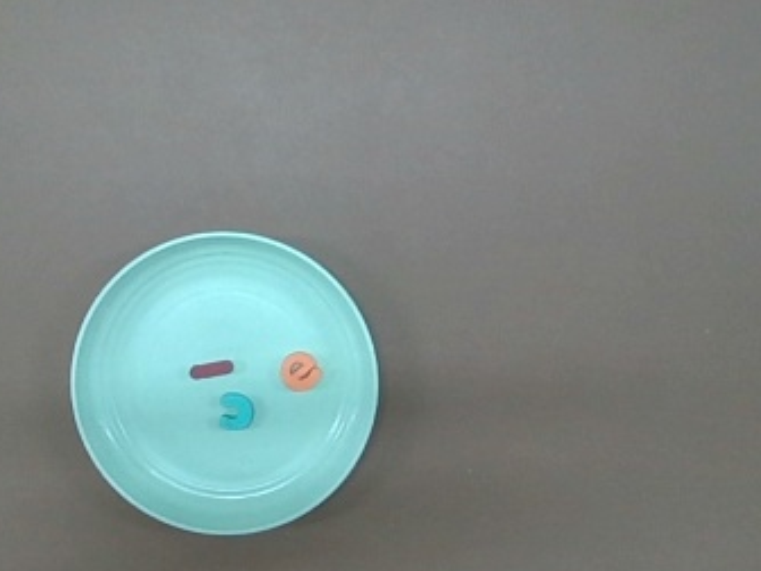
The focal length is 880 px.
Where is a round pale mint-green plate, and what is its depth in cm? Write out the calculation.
Position in the image: (243, 300)
Edges: (71, 384), (377, 384)
Apparent span = 377 - 71 = 306 px
Real span ≈ 19.6 cm
Depth = focal length × real span / apparent span = 880 × 19.6 / 306 = 56.4 cm
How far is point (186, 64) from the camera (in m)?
0.568
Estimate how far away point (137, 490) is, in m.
0.573
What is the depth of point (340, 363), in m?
0.575
